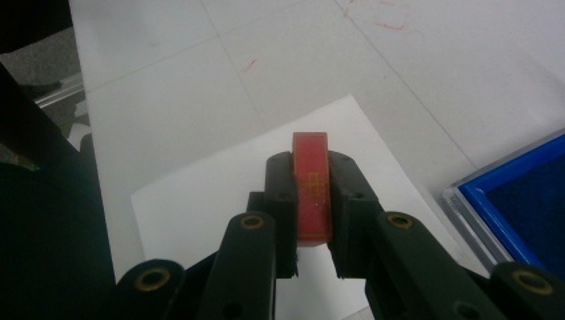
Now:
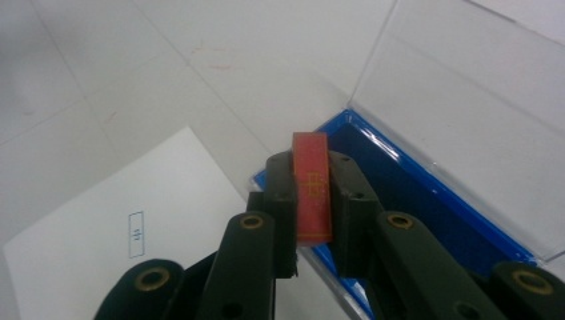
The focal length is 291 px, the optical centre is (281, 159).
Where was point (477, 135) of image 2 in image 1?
out of view
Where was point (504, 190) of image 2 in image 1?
out of view
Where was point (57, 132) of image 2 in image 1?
[187, 73]
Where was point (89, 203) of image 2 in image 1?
[227, 167]
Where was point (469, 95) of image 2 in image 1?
out of view
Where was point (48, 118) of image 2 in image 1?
[176, 53]
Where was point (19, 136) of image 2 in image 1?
[144, 70]
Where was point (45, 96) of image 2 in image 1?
[172, 28]
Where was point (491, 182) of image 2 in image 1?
out of view
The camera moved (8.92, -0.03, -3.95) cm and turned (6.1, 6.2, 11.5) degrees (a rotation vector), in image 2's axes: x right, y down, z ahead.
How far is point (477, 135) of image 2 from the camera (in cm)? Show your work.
Same point in image 1: out of view, so can't triangulate
Depth ≈ 19.6 cm
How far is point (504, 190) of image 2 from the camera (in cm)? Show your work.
Same point in image 1: out of view, so can't triangulate
Depth ≈ 17.7 cm
